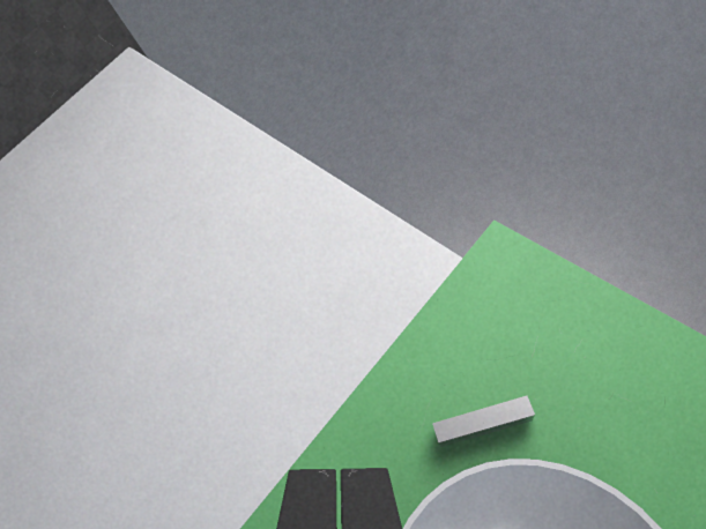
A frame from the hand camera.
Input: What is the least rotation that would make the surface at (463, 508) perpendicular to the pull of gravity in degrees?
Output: 54°
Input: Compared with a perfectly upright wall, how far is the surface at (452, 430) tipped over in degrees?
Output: 89°
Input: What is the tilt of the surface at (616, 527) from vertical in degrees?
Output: 32°
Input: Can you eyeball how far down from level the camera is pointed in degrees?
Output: 60°
